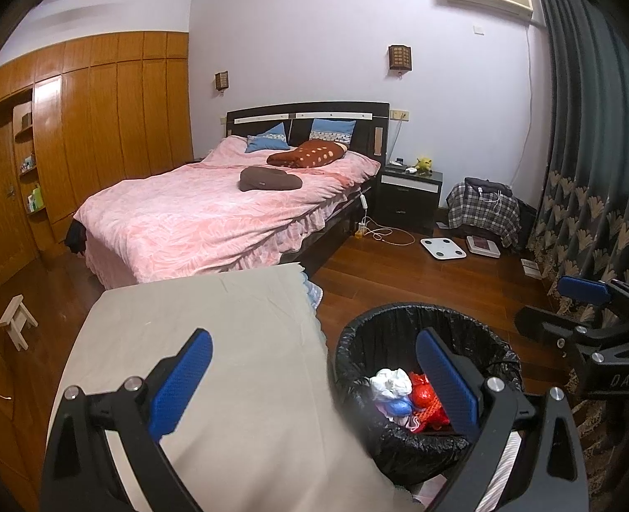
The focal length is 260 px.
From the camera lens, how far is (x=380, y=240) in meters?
1.86

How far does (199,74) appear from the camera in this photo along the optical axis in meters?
2.65

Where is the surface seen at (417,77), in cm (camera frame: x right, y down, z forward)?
(89.0, -155.3, 167.8)

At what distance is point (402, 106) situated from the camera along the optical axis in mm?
1878

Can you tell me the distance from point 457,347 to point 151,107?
385.5 centimetres

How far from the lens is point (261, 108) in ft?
8.16

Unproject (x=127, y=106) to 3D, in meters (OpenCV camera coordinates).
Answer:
(-2.340, -1.897, 2.118)

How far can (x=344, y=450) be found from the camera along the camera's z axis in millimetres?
259

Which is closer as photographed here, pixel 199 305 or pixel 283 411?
pixel 283 411

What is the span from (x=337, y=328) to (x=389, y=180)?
1281 millimetres

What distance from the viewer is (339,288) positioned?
1375mm

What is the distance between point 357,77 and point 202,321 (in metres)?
2.38

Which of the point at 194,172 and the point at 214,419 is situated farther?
the point at 194,172

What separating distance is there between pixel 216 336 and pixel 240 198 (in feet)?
2.51

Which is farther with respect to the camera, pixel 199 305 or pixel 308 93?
pixel 308 93

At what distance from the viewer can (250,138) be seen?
2.41 meters

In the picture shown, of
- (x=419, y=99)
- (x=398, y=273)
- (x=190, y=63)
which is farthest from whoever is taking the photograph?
(x=190, y=63)

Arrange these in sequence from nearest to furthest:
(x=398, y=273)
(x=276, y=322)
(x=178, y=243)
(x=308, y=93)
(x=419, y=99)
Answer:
(x=276, y=322) < (x=178, y=243) < (x=398, y=273) < (x=419, y=99) < (x=308, y=93)

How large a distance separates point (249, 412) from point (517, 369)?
1.475ft

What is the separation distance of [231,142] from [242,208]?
1920mm

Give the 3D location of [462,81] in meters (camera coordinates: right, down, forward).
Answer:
(1.243, -1.485, 1.506)

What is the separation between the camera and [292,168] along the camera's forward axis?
65.59 inches

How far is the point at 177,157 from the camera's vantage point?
3.14 metres
